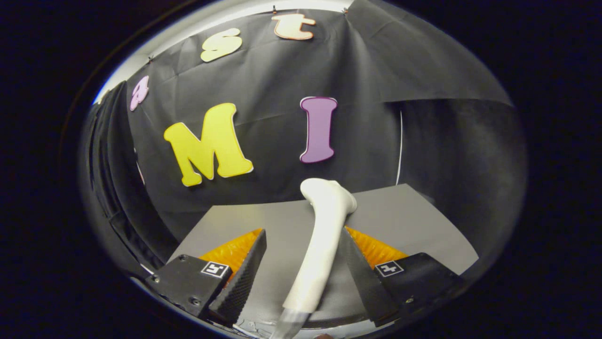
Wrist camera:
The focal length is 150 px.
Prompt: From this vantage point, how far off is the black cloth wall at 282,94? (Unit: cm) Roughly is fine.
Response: The camera is 47 centimetres from the black cloth wall at 282,94.

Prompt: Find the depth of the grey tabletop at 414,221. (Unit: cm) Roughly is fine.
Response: I'd estimate 19 centimetres.

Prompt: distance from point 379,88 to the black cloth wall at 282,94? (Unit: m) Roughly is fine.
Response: I get 0.36 metres.

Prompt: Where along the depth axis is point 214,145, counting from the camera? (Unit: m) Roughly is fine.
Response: It's roughly 0.48 metres from the lens.

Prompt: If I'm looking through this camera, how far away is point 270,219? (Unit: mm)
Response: I'd say 280 millimetres.

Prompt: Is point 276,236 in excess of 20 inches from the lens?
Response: no

